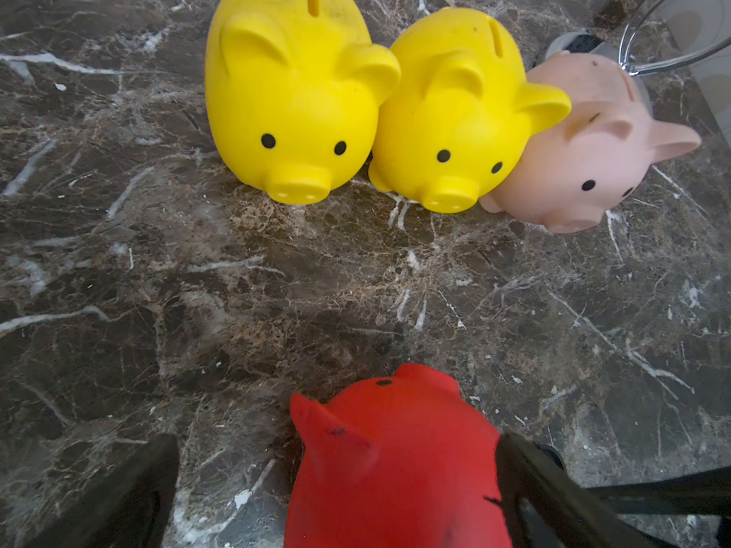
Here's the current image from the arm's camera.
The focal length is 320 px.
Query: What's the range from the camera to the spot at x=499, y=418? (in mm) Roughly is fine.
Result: 246
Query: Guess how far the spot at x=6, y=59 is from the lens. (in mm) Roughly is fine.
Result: 179
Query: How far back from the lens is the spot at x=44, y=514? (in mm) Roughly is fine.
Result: 140
